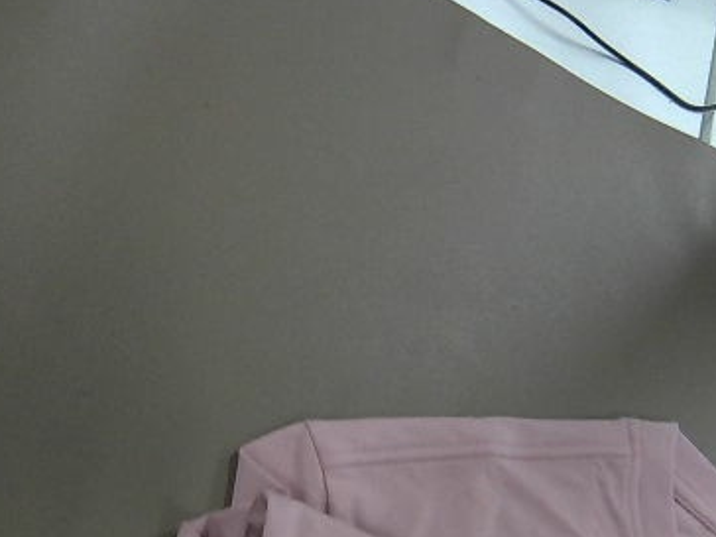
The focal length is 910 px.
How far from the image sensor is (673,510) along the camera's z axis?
33.7 centimetres

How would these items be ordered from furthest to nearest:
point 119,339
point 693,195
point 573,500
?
point 693,195 → point 573,500 → point 119,339

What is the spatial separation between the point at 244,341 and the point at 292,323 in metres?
0.018

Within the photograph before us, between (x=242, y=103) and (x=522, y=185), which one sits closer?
(x=242, y=103)

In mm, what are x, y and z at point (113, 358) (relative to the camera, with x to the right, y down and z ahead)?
(-75, 28, 277)

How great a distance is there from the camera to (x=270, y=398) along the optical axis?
29.3cm

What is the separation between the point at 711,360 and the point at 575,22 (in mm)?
299

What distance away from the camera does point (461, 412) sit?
31.9 centimetres

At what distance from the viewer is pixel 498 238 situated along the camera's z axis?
361mm

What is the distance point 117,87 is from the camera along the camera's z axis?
0.319 m

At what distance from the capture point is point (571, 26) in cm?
60.2

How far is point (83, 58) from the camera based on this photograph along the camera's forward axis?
31.9 cm

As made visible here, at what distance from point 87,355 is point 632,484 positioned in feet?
0.657

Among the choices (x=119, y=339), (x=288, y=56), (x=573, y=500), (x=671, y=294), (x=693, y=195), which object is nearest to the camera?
(x=119, y=339)

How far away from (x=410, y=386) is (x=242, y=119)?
114 millimetres

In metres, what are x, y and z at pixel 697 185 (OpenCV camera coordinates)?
(0.154, -0.037, 0.421)

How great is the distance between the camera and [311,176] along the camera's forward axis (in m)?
0.337

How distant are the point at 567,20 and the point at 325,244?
0.348m

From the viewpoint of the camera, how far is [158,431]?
0.896ft

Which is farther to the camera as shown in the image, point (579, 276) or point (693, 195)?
point (693, 195)

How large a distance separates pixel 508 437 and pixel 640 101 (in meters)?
0.349

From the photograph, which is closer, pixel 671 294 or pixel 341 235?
pixel 341 235

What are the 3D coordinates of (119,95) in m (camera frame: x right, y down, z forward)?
(-0.082, -0.059, 0.319)
